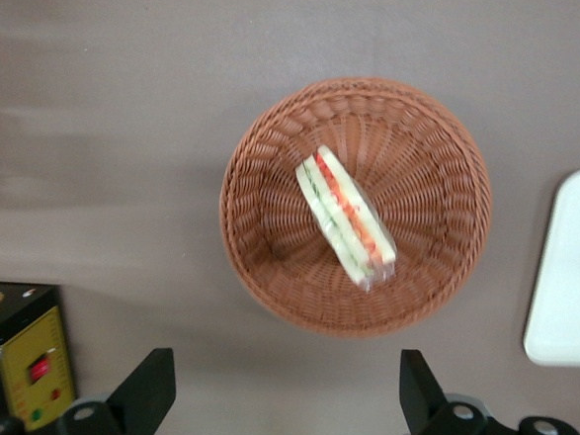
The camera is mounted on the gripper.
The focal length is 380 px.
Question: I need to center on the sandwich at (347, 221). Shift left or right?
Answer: right

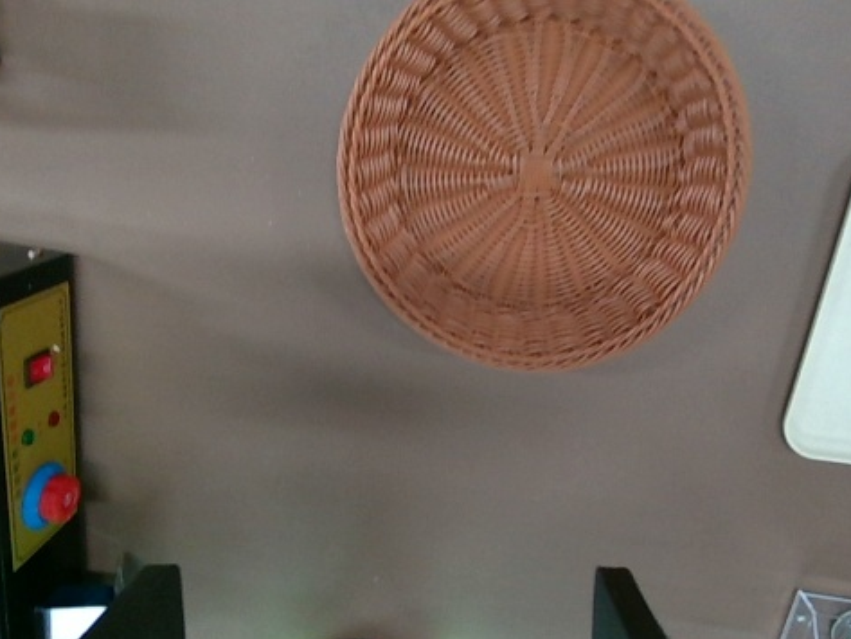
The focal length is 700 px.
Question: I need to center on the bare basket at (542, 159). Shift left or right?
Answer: right

